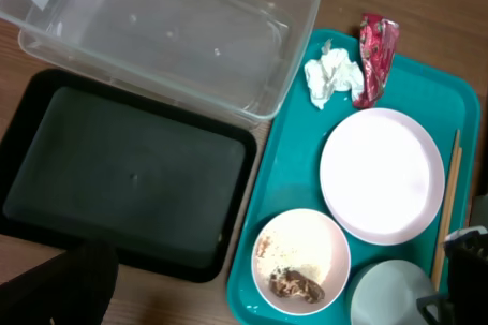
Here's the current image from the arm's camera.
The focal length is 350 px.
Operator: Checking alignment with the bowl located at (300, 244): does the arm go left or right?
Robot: Right
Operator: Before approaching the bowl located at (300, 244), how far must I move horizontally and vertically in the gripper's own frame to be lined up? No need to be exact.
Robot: Right by 0.02 m, down by 0.25 m
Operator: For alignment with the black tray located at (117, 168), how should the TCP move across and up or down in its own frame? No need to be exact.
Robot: Left by 0.20 m, down by 0.15 m
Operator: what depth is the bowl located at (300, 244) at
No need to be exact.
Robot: 0.44 m
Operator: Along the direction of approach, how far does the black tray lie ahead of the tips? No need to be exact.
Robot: 0.29 m
